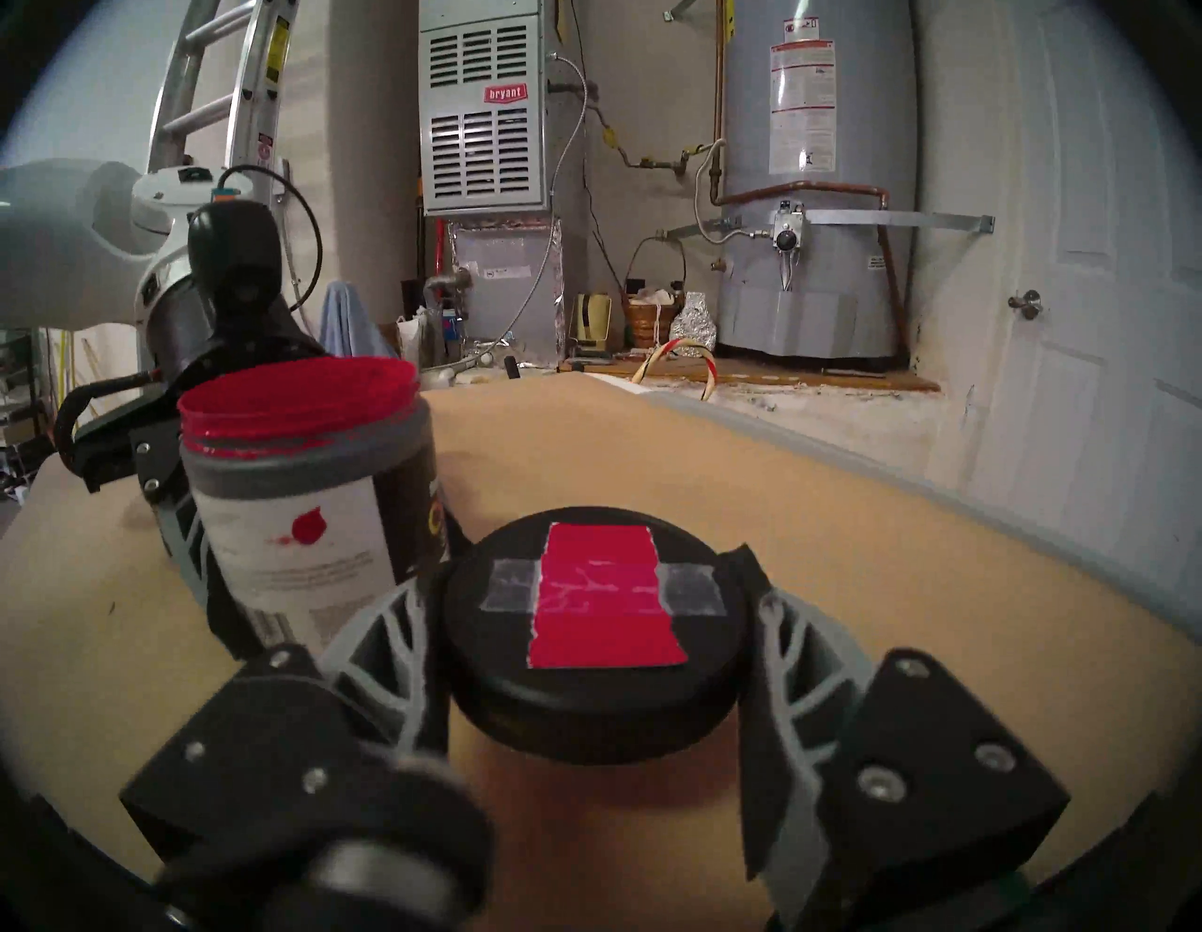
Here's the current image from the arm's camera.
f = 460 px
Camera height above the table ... 11 cm
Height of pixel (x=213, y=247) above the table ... 12 cm
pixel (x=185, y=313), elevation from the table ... 10 cm
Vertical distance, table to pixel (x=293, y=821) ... 5 cm
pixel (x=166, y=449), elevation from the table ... 6 cm
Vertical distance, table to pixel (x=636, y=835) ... 0 cm
